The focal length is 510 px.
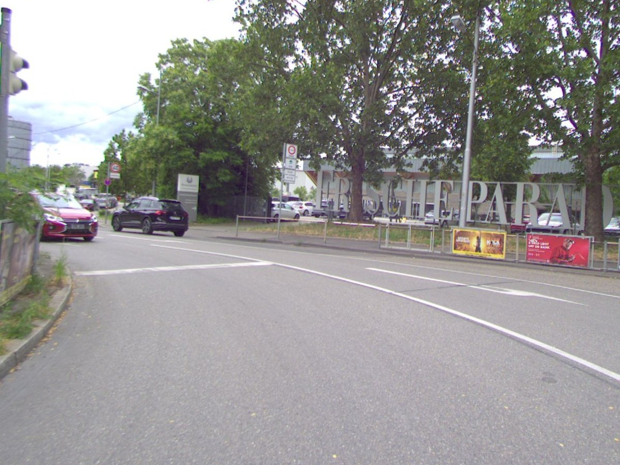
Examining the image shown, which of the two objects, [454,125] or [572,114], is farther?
[454,125]

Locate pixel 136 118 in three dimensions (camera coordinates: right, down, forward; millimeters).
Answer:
(-12874, -8134, 38406)

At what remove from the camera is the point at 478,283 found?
972 cm

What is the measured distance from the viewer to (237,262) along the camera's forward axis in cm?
1174

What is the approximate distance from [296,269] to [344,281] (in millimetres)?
1616

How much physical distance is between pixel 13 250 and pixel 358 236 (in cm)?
1843

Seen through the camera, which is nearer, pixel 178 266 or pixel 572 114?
pixel 178 266

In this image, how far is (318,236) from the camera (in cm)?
2413

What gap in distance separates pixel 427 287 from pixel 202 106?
98.5 feet

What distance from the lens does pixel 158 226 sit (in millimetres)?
22224

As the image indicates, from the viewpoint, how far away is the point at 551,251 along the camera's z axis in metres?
15.8

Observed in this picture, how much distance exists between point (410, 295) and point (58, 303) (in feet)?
16.3

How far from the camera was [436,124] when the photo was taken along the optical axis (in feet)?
98.9

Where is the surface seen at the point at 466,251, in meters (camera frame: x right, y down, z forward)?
(5.42, 0.61, 17.50)

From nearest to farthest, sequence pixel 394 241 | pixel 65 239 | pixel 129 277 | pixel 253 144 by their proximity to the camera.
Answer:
pixel 129 277 < pixel 65 239 < pixel 394 241 < pixel 253 144

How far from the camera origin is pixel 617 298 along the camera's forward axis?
8656mm

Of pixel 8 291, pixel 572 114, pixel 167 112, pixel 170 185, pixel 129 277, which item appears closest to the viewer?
pixel 8 291

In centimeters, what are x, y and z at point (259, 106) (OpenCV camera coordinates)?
(-251, -607, 2562)

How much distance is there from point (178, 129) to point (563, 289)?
96.3ft

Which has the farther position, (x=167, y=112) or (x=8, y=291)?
(x=167, y=112)

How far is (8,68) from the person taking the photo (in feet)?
21.5

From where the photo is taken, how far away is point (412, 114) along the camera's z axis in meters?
28.9

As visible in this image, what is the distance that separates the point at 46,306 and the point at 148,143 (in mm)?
28861
